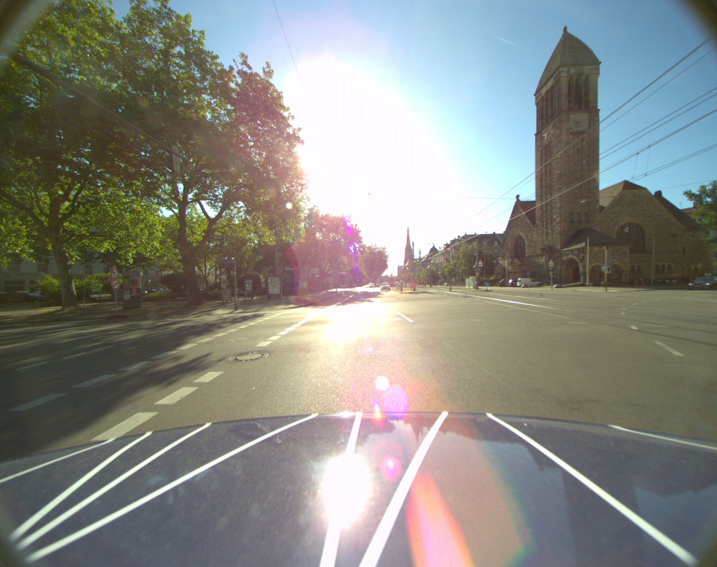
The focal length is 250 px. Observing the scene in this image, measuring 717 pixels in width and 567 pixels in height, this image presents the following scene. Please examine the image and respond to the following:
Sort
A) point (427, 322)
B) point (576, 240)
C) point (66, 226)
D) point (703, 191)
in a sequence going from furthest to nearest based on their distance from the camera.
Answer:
point (703, 191), point (576, 240), point (66, 226), point (427, 322)

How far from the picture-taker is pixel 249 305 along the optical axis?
19.9 meters

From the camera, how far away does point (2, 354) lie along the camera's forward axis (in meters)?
6.71

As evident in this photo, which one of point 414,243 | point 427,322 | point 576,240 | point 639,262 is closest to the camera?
point 427,322

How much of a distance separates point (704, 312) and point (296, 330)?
18646 mm

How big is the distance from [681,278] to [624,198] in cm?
1843

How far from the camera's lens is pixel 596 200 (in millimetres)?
47037

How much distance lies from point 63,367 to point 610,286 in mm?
56892

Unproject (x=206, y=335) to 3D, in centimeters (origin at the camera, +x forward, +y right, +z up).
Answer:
(836, -508, -163)

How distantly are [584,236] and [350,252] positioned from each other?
151ft

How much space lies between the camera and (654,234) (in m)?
48.3

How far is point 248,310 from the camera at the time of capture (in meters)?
17.0

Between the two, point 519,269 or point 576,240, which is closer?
point 576,240

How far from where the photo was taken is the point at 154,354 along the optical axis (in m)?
6.17

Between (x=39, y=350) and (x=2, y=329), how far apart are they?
969 centimetres

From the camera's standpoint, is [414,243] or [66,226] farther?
[414,243]

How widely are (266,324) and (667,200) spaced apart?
9052cm

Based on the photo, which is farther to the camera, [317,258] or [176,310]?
[317,258]

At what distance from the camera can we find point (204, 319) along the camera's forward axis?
12.8m

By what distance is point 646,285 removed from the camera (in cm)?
3988

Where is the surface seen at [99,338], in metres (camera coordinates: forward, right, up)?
(8.46, -8.73, -1.74)

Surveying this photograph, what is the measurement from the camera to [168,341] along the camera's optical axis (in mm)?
7651

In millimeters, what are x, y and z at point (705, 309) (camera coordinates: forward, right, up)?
(12828, 17612, -1191)
